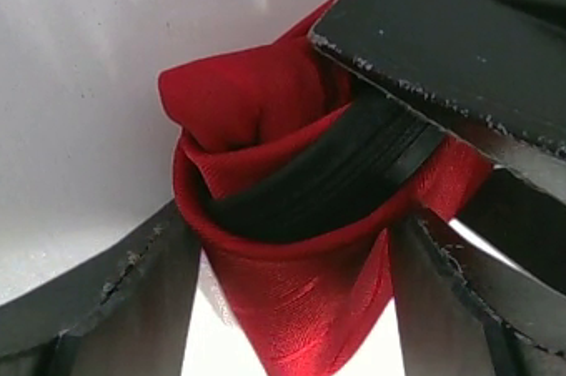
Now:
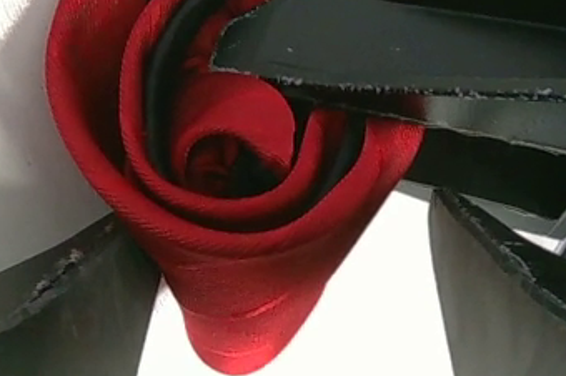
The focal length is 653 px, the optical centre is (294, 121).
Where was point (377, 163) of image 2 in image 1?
moved
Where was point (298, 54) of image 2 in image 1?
moved
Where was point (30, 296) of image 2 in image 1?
on the gripper
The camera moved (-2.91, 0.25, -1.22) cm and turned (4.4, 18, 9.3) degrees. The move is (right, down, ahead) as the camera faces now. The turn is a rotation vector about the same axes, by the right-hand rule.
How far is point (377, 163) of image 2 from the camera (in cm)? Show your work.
Match in image 1: it moved, so can't triangulate
Depth by eye ≈ 12.8 cm
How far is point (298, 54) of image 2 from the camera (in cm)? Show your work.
Match in image 1: it moved, so can't triangulate
Depth by eye ≈ 12.6 cm
